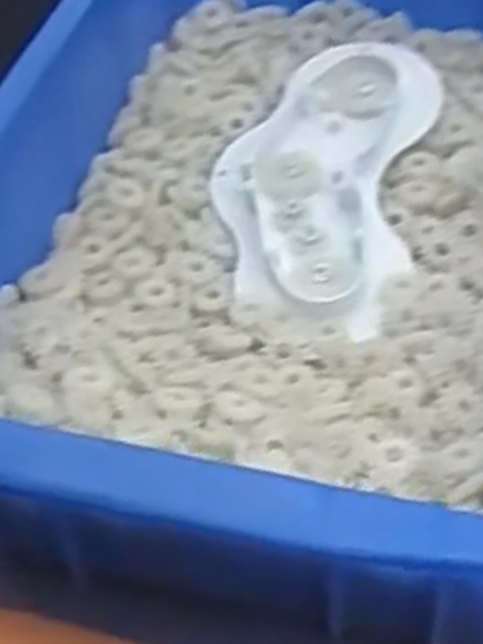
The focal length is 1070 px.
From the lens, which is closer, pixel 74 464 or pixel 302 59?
pixel 74 464

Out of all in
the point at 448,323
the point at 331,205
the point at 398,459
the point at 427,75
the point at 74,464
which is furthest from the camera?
the point at 427,75

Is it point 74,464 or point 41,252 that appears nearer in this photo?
point 74,464

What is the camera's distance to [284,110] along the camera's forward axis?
1.396 ft

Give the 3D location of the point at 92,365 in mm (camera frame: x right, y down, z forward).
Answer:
(-46, 13, 332)

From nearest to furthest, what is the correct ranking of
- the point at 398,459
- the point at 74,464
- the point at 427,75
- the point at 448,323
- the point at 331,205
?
the point at 74,464
the point at 398,459
the point at 448,323
the point at 331,205
the point at 427,75

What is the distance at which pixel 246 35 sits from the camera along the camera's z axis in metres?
0.47

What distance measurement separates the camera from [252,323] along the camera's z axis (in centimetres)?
36.9

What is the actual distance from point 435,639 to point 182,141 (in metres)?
0.22

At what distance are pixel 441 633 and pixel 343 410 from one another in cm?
7.3

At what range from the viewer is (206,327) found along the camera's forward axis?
0.37 m

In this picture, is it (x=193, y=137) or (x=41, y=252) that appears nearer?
(x=41, y=252)

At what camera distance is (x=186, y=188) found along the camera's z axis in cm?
41.0

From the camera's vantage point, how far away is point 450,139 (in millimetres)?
413

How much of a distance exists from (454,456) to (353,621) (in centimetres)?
5.6

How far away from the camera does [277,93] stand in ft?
1.43

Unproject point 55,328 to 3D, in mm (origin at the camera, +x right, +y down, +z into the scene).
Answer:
(-59, 2, 348)

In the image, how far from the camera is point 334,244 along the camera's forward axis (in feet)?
1.25

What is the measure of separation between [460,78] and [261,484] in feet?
0.81

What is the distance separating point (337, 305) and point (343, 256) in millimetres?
21

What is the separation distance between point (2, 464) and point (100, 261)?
13.7 cm

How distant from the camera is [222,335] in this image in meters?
0.37

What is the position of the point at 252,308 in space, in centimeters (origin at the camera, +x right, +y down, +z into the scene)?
(0.4, -0.5, 37.2)
